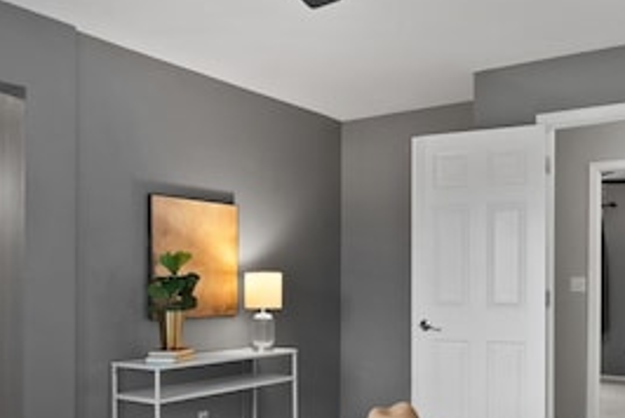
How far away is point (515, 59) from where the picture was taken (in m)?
4.42

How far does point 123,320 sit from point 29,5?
1.62 m

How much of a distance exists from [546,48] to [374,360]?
8.49ft

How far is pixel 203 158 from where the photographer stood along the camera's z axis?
4688 millimetres

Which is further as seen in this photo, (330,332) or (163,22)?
(330,332)

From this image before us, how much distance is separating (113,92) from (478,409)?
2.72 meters

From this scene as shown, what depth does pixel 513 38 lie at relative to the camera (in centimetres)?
407

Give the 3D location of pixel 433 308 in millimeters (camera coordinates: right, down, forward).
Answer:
(736, 614, 4472)

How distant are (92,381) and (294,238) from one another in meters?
1.97

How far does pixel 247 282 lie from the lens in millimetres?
4590

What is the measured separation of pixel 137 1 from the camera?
3.58m

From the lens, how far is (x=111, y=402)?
393 centimetres

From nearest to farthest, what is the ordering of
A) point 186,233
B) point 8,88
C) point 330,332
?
point 8,88
point 186,233
point 330,332

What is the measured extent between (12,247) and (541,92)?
3007 millimetres

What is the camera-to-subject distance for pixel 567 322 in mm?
5853

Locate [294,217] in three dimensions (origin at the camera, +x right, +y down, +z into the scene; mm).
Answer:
(-122, 76, 5409)

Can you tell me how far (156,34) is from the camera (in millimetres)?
4018

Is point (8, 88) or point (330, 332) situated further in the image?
point (330, 332)

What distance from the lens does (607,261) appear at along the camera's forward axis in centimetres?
841

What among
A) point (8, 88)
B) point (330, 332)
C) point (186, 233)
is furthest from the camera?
point (330, 332)

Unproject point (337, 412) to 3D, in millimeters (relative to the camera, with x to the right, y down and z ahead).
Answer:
(195, 1598, 5700)

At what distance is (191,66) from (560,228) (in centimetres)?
316

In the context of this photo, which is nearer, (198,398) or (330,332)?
(198,398)
